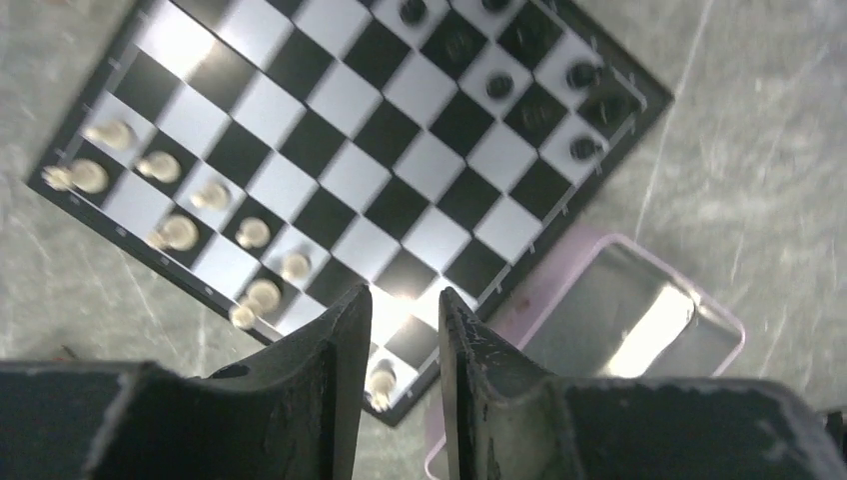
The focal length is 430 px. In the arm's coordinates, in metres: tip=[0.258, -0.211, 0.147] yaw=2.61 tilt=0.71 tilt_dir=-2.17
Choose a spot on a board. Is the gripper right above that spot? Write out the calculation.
Board: at (410, 130)
Spot straight below the gripper: (402, 236)
Offset right in the picture ≈ 0.005 m
Offset up in the picture ≈ 0.064 m
Picture right, in the arm's axes = (cos(yaw), sin(yaw)) = (cos(2.61), sin(2.61)) = (-0.862, 0.507)
Picture up, in the arm's axes = (-sin(yaw), cos(yaw)) = (-0.507, -0.862)
Move = offset right · picture right + offset up · picture up = 0.005 · (-0.862, 0.507) + 0.064 · (-0.507, -0.862) = (-0.037, -0.053) m
Target = tip + move = (0.258, -0.211) + (-0.037, -0.053) = (0.221, -0.264) m
Distance to move = √((-0.037)² + (-0.053)²) = 0.065 m
Lined up (within 0.02 m)? 0.065 ≥ 0.02, so no
